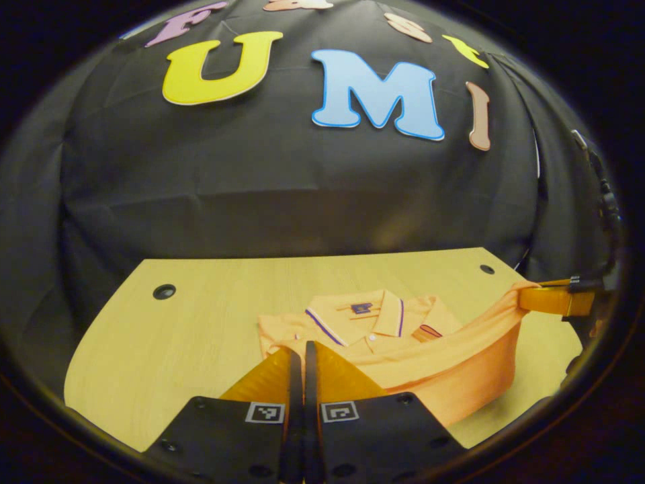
In the comparison between the collar at pixel (364, 311) and the worktop at pixel (173, 343), the closer to the camera is the worktop.
In the comparison between the point at (251, 261) and the point at (206, 341), the closer to the camera is the point at (206, 341).
In the comparison between the point at (304, 265) and the point at (301, 389), the closer to the camera is the point at (301, 389).
